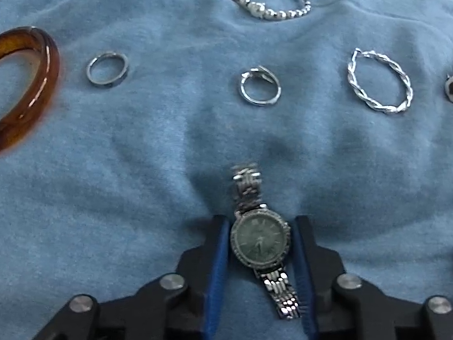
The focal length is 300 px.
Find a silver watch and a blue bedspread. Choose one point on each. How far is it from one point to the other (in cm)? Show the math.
Silver watch: pixel (261, 232), depth ~ 10.7 cm
Blue bedspread: pixel (96, 206), depth ~ 9.9 cm
Difference across the image ~ 6.1 cm
Depth difference = 10.7 - 9.9 = 0.8 cm
Distance = sqrt(difference across the image**2 + depth difference**2) = sqrt(6.1**2 + 0.8**2) = 6.2 cm
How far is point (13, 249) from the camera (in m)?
0.08
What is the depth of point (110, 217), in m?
0.10
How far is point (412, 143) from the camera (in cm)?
13.4
